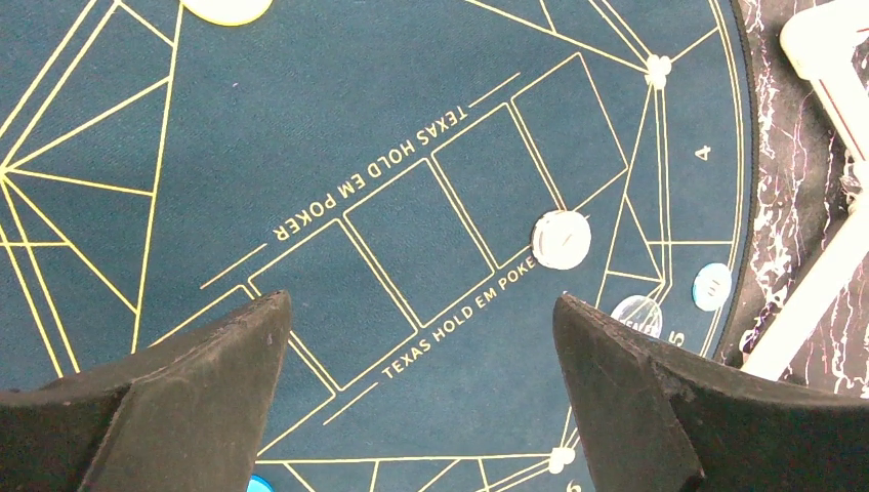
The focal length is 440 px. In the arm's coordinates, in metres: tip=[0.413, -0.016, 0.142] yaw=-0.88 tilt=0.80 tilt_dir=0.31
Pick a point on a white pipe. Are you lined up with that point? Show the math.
White pipe: pixel (825, 31)
Where the gripper would land if lowered vertically: (351, 252)
Gap right in the picture ≈ 0.344 m
Gap up in the picture ≈ 0.149 m
Picture right, in the arm's axes = (cos(yaw), sin(yaw)) = (cos(-0.88), sin(-0.88)) = (0.637, -0.771)
Picture up, in the arm's axes = (-sin(yaw), cos(yaw)) = (0.771, 0.637)
Move = gap right · picture right + gap up · picture up = 0.344 · (0.637, -0.771) + 0.149 · (0.771, 0.637) = (0.334, -0.170) m
Target = tip + move = (0.413, -0.016) + (0.334, -0.170) = (0.747, -0.186) m
Length of the move = √(0.334² + (-0.170)²) = 0.375 m
Lined up (within 0.02 m)? 0.375 ≥ 0.02, so no
